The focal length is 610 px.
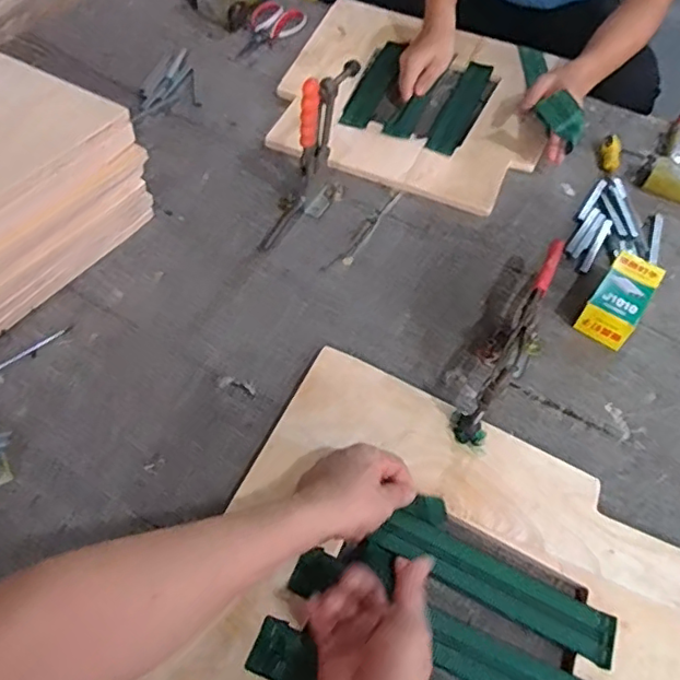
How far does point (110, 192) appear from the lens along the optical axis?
0.756 m

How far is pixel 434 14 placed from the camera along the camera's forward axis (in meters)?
1.034

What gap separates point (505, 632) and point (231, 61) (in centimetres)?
98.6

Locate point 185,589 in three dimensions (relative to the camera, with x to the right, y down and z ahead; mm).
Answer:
(-109, 175, 427)

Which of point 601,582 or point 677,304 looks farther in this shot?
point 677,304

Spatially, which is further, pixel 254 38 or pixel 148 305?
pixel 254 38

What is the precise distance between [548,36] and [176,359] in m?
1.162

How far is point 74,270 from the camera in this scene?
0.778 metres

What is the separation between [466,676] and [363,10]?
1.130 metres

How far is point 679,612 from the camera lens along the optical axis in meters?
0.573

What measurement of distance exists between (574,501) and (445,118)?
66.0cm

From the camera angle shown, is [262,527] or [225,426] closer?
[262,527]

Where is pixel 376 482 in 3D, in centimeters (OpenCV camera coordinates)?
(3.3, 12.9, 55.0)

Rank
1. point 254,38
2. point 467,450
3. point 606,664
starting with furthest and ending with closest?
point 254,38 > point 467,450 > point 606,664

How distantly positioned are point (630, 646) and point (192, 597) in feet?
1.318

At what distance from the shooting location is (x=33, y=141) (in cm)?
70.6

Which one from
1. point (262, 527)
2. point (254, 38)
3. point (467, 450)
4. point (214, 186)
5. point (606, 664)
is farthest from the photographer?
point (254, 38)

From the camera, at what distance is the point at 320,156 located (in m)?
0.864

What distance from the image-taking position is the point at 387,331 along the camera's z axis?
77.5cm

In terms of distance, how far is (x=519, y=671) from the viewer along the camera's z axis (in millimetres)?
549

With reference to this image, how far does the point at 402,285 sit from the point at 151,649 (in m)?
0.540

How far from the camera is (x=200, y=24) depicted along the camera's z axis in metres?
1.152

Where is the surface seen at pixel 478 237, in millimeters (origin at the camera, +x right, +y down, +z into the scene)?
(202, -149, 888)
